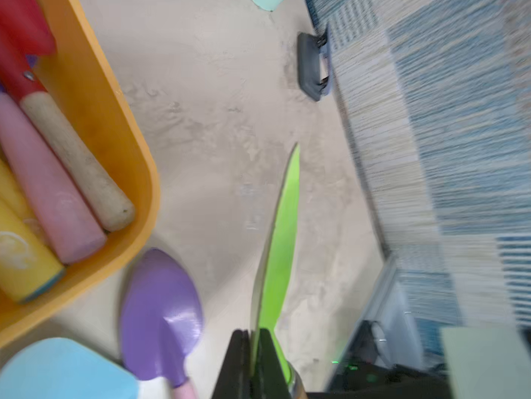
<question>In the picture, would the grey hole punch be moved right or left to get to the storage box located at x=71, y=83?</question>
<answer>left</answer>
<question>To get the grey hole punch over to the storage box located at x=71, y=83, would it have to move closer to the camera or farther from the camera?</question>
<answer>closer</answer>
